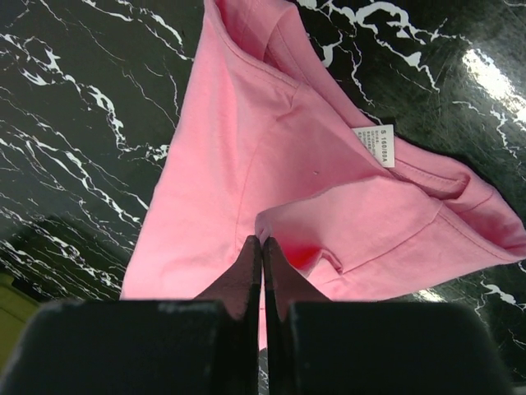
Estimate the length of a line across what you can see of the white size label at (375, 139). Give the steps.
Physical size ≈ 2.8 cm
Endpoints: (373, 126), (381, 165)
Size in pixels = √((381 - 373)² + (165 - 126)²) = 40 px
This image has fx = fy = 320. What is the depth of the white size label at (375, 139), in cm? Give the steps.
Depth = focal length · physical size / size in pixels = 320 · 2.8 / 40 = 22.4 cm
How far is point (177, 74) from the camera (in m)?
0.24
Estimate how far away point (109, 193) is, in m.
0.37
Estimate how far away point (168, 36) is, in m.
0.23
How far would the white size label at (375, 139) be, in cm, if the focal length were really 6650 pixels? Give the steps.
Depth = focal length · physical size / size in pixels = 6650 · 2.8 / 40 = 465.5 cm
